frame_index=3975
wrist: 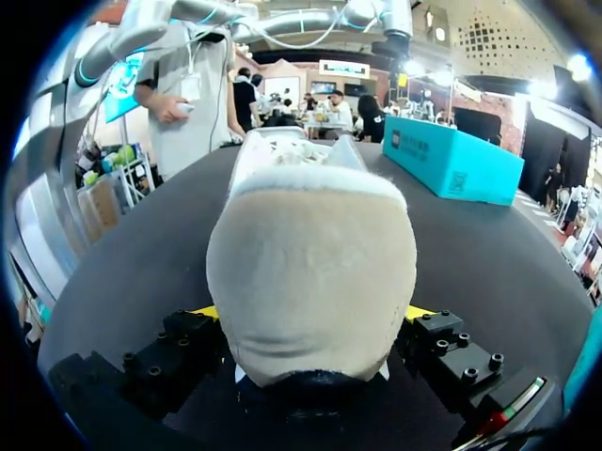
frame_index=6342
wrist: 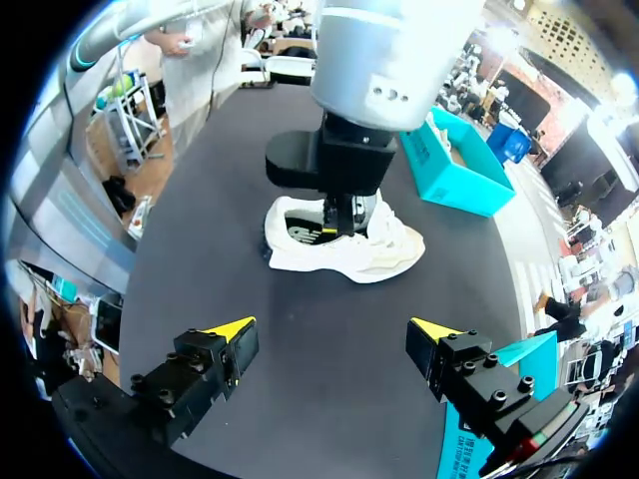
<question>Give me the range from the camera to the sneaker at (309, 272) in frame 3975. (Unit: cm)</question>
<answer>around 4.3 centimeters</answer>
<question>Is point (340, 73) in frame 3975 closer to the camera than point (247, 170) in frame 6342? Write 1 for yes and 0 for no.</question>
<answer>0</answer>
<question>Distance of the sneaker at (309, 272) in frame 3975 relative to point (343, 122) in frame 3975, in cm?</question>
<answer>around 268.5 centimeters</answer>
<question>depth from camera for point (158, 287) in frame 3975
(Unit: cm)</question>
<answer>around 14.6 centimeters</answer>
